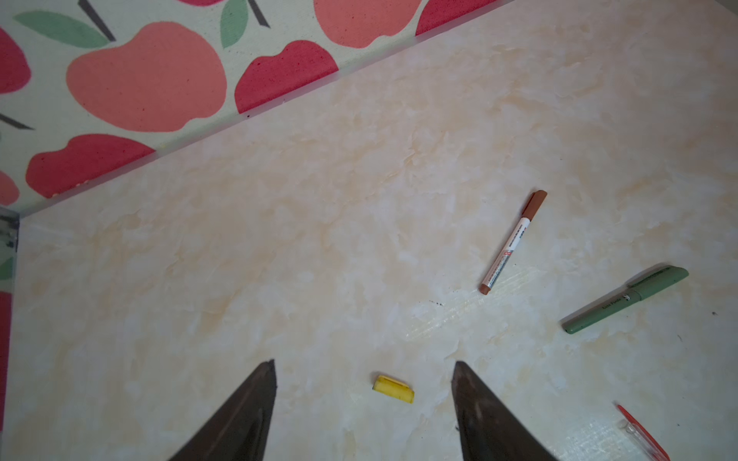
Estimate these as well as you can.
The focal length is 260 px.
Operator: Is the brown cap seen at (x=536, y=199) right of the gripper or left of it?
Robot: right
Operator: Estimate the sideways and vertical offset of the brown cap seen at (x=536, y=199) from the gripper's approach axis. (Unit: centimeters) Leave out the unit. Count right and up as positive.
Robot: 21.5, -2.7
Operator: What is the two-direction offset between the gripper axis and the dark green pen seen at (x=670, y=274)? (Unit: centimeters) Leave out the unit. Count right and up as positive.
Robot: 32.4, -7.7
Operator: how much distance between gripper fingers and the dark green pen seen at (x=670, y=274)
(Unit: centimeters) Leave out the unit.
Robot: 36.7
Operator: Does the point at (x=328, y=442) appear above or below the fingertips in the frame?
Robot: below
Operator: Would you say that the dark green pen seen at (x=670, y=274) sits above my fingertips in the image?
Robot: yes
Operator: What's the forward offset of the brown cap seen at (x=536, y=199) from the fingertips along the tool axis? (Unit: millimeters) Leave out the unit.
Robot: 231
